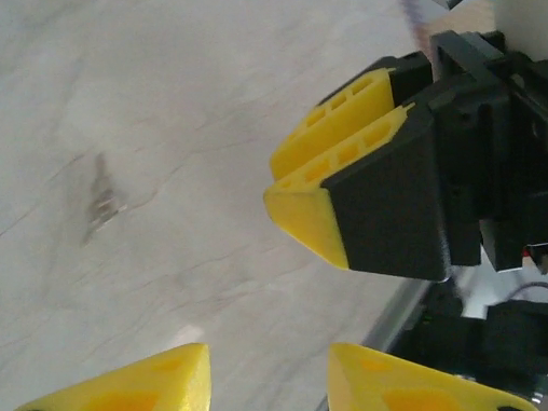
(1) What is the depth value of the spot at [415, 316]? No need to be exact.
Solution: 49 centimeters
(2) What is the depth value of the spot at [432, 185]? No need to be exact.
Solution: 13 centimeters
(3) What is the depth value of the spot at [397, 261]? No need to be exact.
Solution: 15 centimeters
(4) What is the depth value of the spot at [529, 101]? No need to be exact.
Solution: 12 centimeters
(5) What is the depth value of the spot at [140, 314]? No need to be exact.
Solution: 27 centimeters
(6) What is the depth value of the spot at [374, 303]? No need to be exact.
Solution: 45 centimeters
